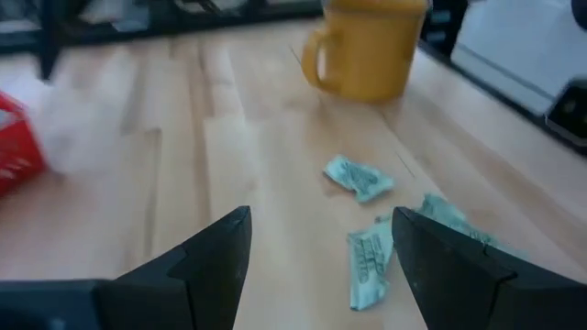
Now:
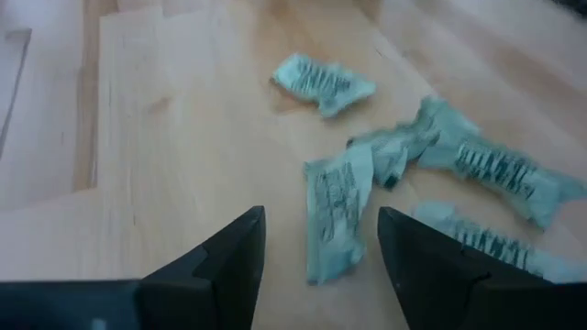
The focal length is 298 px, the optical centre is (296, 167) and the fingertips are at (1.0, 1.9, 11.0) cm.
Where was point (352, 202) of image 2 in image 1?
[380, 259]
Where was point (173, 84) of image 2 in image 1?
[256, 171]
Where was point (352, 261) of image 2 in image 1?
[380, 295]
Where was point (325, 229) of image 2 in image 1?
[362, 275]
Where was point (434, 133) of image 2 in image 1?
[433, 216]
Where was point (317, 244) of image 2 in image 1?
[357, 284]
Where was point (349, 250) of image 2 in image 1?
[378, 289]
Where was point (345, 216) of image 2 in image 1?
[375, 268]
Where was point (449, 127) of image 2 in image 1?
[444, 213]
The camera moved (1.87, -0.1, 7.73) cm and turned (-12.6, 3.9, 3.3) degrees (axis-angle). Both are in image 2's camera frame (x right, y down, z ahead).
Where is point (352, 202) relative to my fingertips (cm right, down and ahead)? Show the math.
Same point in image 1: (380, 259)
Lens distortion: small
Corrected for the turn = (380, 259) rotated by (12.6, -3.9, -3.3) degrees = (359, 186)
Parallax in y = 186 − 202 = -16 px
Pixels from centre = 186 − 167 = 19 px
Depth = (focal length × move down − pixels from centre × move ahead) ÷ parallax = (298 × (-0.1) − 19 × 7.73) ÷ (-16) = (-29.8 − 146.87) ÷ (-16) = -176.67 ÷ (-16) = 11.0 cm
Right of the camera = (x − centre x) × depth ÷ focal length = (352 − 296) × 11.0 ÷ 298 = 2.1 cm
Down from the camera = (y − centre y) × depth ÷ focal length = (202 − 167) × 11.0 ÷ 298 = 1.3 cm
From the fingertips = (right, down, depth) − fingertips = (2.1, 1.3, 11.0) − (1.0, 1.9, 11.0) = (1.1, -0.6, 0.0) cm
Is that point where the fingertips would close? yes
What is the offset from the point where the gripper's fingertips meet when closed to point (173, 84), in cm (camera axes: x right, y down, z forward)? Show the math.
Same point in image 1: (256, 171)
Lens distortion: small
Corrected for the turn = (256, 171) rotated by (12.6, -3.9, -3.3) degrees = (232, 107)
Parallax in x = 232 − 173 = 59 px
Pixels from centre = 232 − 296 = -64 px
Depth = (focal length × move right − pixels from centre × move ahead) ÷ parallax = (298 × 1.87 − (-64) × 7.73) ÷ 59 = (557.26 − (-494.72)) ÷ 59 = 1051.98 ÷ 59 = 17.8 cm
Right of the camera = (x − centre x) × depth ÷ focal length = (173 − 296) × 17.8 ÷ 298 = -7.3 cm
Down from the camera = (y − centre y) × depth ÷ focal length = (84 − 167) × 17.8 ÷ 298 = -5.0 cm
From the fingertips = (right, down, depth) − fingertips = (-7.3, -5.0, 17.8) − (1.0, 1.9, 11.0) = (-8.3, -6.9, 6.8) cm
Is that point where the fingertips would close? no
